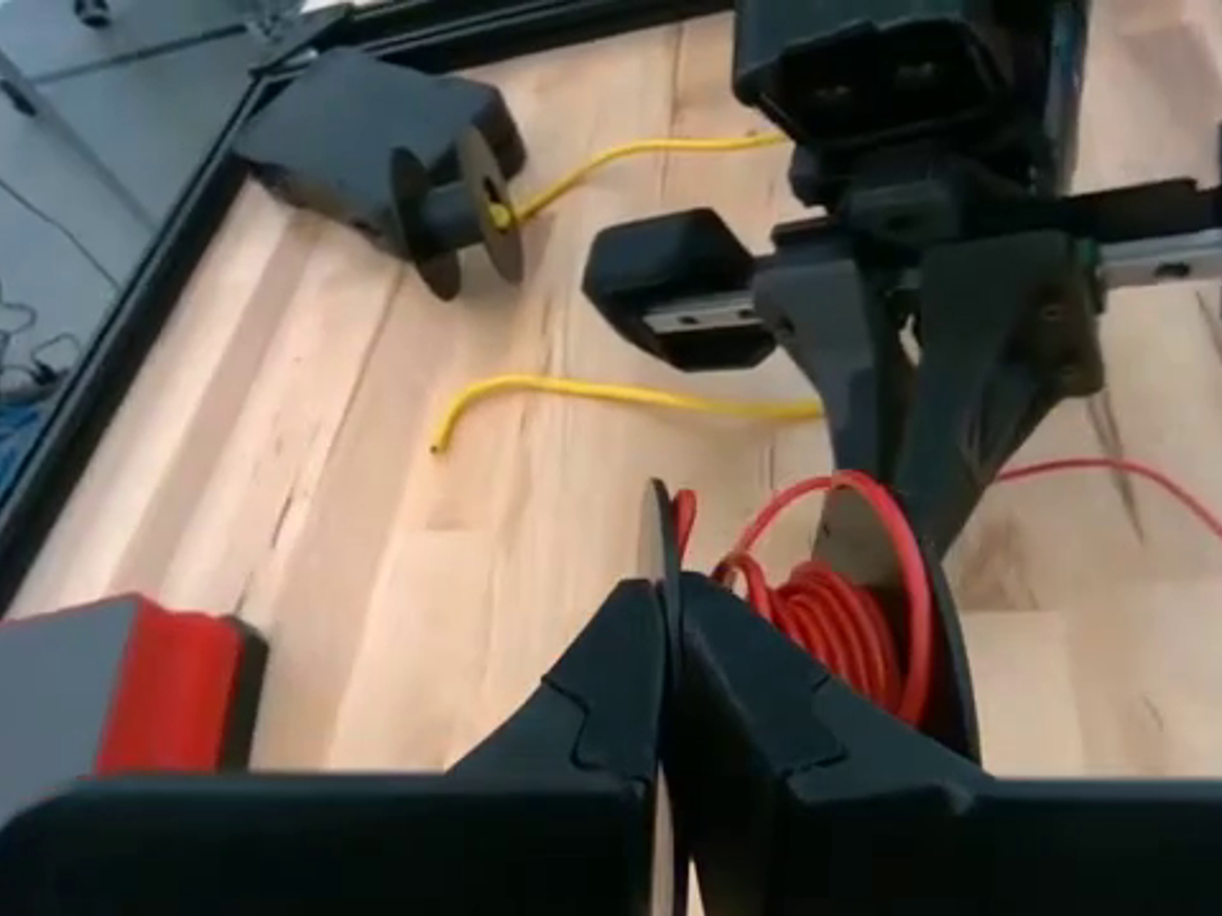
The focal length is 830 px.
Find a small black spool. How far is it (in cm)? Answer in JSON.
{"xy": [442, 215], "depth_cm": 34.7}
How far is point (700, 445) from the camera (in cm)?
29.5
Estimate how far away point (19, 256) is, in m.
2.178
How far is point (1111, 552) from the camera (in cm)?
23.3
